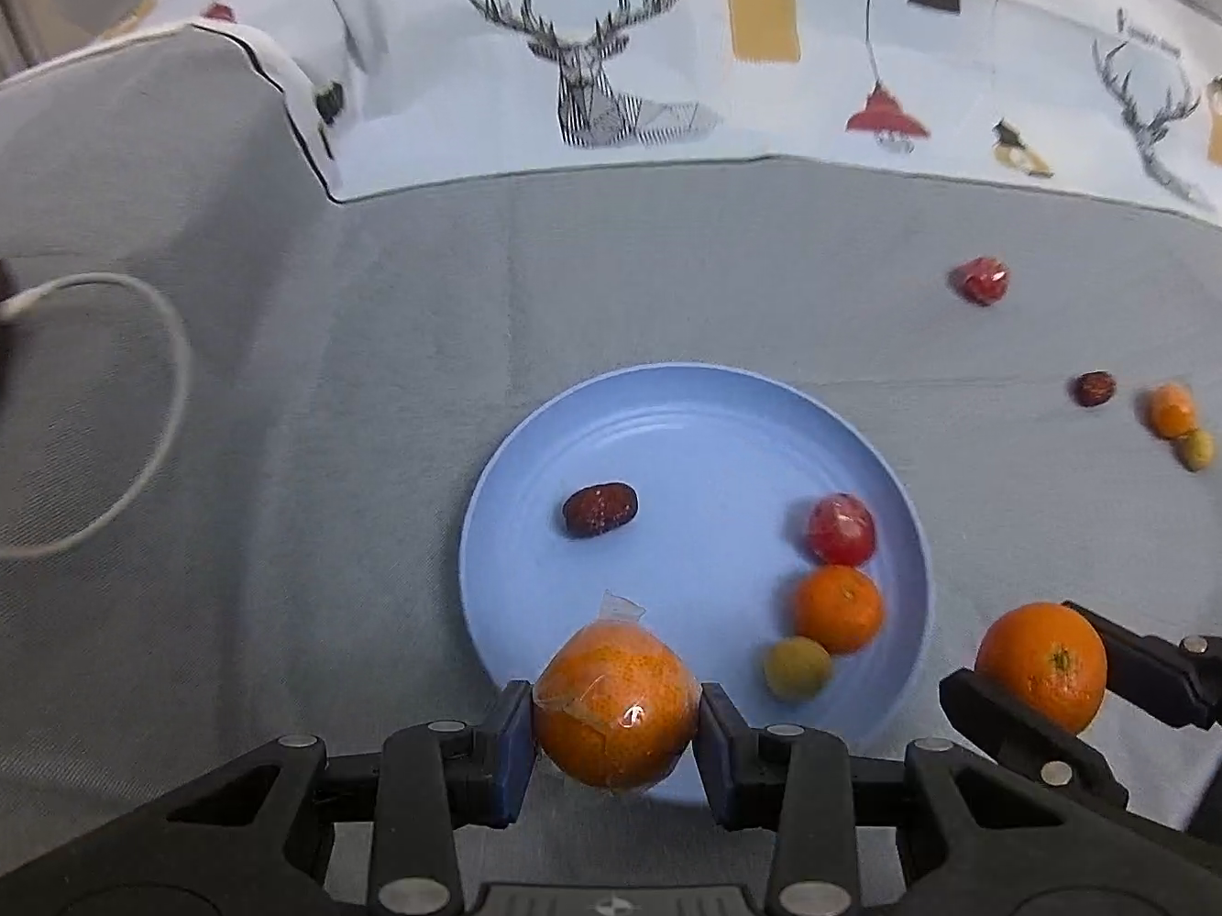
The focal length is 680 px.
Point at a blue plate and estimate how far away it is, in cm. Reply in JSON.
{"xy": [693, 434], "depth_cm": 31.7}
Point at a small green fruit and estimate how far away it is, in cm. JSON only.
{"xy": [795, 669], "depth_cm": 25.7}
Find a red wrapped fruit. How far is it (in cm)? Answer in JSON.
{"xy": [840, 528], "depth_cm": 27.9}
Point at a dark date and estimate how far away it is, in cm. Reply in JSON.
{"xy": [1093, 389], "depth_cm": 34.4}
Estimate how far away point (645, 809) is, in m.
0.248
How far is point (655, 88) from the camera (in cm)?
45.4
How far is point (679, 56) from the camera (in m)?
0.449
